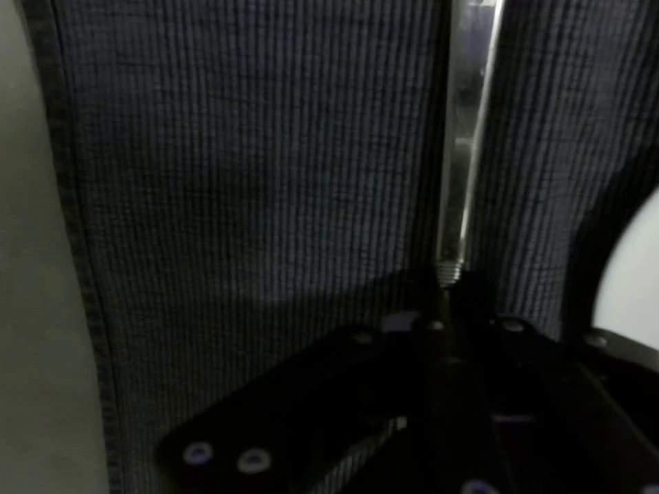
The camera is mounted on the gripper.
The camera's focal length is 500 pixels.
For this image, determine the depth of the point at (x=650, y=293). That's 15.0 cm.
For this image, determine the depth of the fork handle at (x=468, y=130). That's 14.3 cm.
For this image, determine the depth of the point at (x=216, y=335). That's 19.3 cm.
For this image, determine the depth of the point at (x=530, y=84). That's 13.6 cm.
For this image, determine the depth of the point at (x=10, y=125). That's 19.3 cm.
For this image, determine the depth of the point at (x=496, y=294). That's 15.8 cm.
